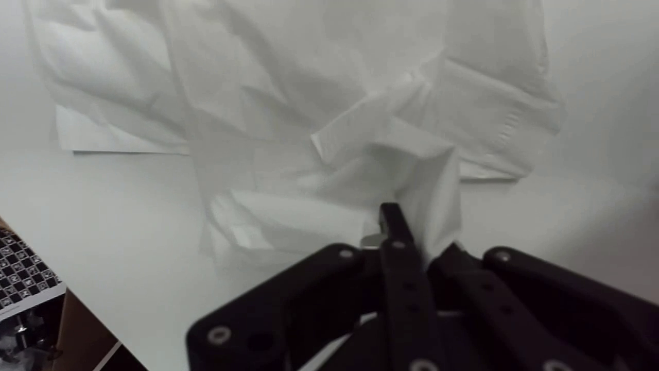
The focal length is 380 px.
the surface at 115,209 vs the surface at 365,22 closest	the surface at 365,22
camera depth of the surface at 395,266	10.8 cm
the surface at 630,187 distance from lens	20.2 cm
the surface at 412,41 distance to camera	18.0 cm
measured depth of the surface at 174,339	33.8 cm
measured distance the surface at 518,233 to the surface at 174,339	29.6 cm
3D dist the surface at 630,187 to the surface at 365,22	16.5 cm
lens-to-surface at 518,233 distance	22.6 cm
